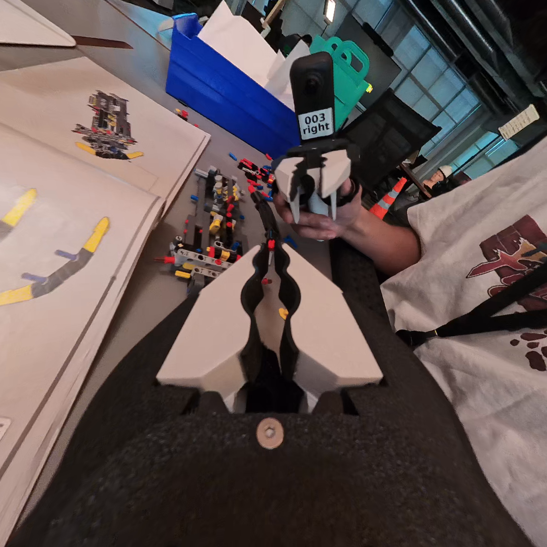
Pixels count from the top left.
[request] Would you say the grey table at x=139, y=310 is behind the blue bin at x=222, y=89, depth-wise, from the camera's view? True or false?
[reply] False.
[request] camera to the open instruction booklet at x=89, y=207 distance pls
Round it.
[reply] 17 cm.
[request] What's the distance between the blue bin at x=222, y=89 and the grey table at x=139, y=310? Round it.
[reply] 44 cm.
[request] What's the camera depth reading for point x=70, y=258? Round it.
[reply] 15 cm.
